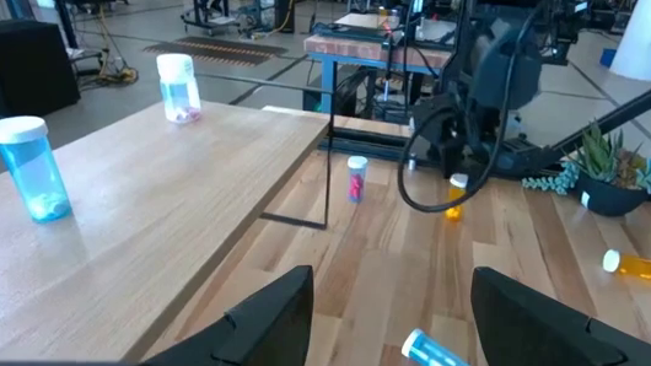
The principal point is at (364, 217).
Operator: In meters, what are the coordinates of the light blue bottle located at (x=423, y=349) in a camera-aligned frame (x forward, y left, z up) whose origin is the gripper's fingertip point?
Robot: (0.242, -0.042, -0.098)
